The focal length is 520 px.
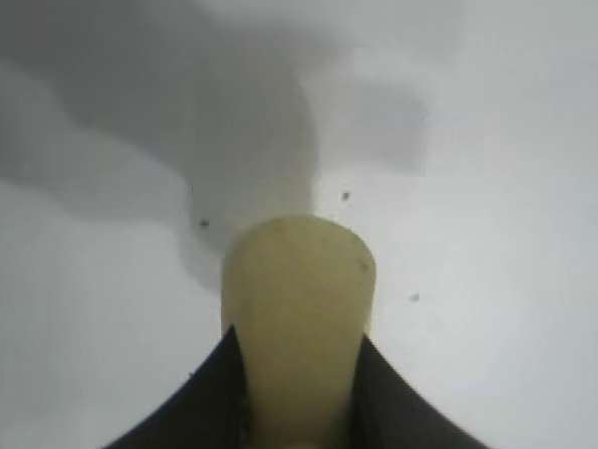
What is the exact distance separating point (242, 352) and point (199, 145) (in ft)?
0.343

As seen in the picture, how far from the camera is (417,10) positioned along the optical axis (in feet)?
0.554

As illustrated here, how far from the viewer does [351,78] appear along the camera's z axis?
0.176 metres

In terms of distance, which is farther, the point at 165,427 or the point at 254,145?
the point at 254,145

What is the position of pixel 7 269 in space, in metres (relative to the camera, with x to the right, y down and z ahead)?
(-0.111, 0.017, 0.198)

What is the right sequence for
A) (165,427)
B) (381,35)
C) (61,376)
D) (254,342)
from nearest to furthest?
1. (165,427)
2. (254,342)
3. (381,35)
4. (61,376)

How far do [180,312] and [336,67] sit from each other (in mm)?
109

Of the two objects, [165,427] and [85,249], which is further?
[85,249]

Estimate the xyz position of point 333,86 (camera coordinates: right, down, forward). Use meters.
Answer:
(0.012, -0.047, 0.177)

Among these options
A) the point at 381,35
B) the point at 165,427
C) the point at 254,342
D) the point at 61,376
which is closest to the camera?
the point at 165,427

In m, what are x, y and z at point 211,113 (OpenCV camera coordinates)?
(-0.031, -0.039, 0.180)

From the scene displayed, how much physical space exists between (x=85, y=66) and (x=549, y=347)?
200 millimetres

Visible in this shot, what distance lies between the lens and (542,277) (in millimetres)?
197

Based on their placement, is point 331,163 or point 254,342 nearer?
point 254,342

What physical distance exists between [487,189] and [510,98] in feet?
0.106

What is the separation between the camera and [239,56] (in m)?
0.174

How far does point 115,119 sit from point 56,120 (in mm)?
21

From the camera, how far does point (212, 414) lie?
0.077 meters

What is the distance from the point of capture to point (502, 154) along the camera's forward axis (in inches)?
7.23

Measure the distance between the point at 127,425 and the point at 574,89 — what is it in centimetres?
21.2

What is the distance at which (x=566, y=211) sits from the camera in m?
0.190

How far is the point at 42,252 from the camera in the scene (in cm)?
19.6

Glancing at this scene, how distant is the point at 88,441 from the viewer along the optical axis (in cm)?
21.8
